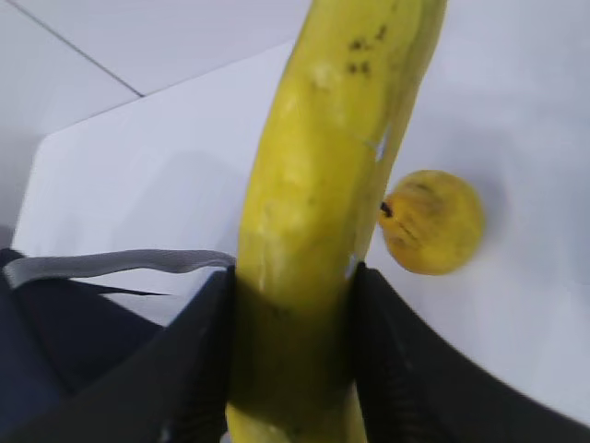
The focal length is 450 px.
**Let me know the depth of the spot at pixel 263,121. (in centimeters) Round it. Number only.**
48

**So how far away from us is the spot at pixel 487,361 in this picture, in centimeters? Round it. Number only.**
30

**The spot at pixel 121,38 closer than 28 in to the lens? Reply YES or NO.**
YES

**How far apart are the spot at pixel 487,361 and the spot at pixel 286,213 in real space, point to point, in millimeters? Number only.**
259

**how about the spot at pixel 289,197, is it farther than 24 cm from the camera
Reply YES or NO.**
NO

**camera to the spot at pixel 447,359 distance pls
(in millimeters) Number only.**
77

